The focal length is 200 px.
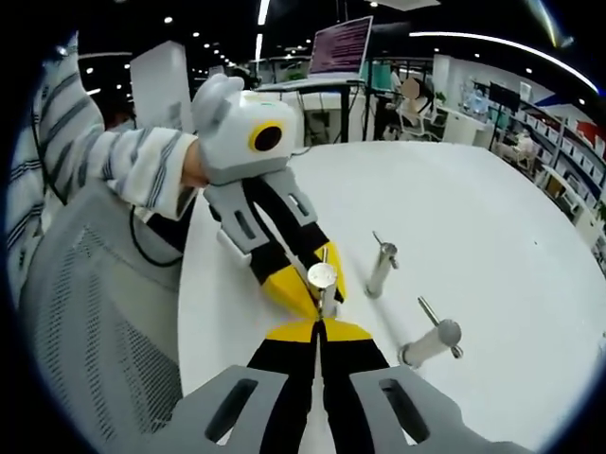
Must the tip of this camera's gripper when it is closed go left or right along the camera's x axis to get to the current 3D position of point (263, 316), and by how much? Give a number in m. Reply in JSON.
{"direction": "left", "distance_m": 0.049}

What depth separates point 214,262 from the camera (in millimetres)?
218

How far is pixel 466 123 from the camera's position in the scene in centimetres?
210.0

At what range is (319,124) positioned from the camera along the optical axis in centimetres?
220.1

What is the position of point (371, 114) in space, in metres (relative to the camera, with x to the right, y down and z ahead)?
(0.627, -1.243, 1.813)

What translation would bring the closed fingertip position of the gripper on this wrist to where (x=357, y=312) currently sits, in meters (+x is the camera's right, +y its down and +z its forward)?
(0.037, 0.013, 0.046)

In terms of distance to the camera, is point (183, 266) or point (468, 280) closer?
point (468, 280)

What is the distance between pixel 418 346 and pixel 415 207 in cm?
22.8

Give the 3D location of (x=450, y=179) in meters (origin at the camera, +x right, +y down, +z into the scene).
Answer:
(0.313, -0.119, 0.368)

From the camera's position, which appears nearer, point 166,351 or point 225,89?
point 225,89

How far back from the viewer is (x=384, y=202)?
0.970 ft

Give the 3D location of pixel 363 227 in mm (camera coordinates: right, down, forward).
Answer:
(65, -5, 255)

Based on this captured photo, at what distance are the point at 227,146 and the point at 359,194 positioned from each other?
23.7 centimetres

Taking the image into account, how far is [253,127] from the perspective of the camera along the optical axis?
0.368 ft

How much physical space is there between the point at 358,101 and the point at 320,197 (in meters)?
1.890

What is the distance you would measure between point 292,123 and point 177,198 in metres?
0.143

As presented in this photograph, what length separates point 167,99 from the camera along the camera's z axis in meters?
2.275

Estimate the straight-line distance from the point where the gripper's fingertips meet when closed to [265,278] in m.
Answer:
0.047

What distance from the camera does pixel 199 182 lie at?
0.176 m

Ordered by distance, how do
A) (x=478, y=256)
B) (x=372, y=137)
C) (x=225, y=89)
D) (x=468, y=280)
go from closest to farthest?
(x=225, y=89)
(x=468, y=280)
(x=478, y=256)
(x=372, y=137)

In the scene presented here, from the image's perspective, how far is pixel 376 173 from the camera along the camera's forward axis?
36.8 centimetres

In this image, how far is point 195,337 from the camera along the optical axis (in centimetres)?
14.9

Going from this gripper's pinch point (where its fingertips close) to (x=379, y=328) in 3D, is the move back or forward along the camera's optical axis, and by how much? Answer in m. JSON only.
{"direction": "forward", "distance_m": 0.032}

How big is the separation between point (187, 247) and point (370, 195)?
28.6 cm

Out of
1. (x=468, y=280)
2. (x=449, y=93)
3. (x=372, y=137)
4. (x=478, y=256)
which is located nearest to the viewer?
(x=468, y=280)

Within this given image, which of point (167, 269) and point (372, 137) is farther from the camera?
point (372, 137)

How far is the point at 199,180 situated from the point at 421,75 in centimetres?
596.7
